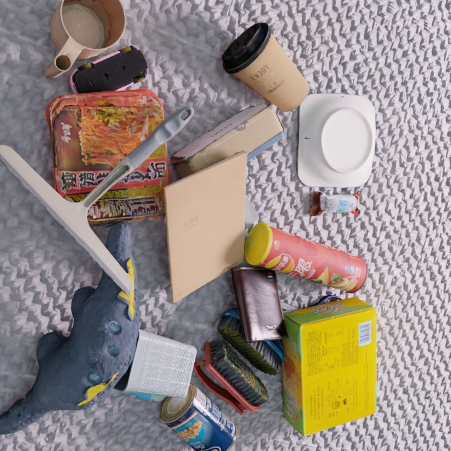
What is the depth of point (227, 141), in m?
0.85
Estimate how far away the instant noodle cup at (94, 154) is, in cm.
81.4
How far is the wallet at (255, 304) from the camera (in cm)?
94.0
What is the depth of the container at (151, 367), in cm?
86.3
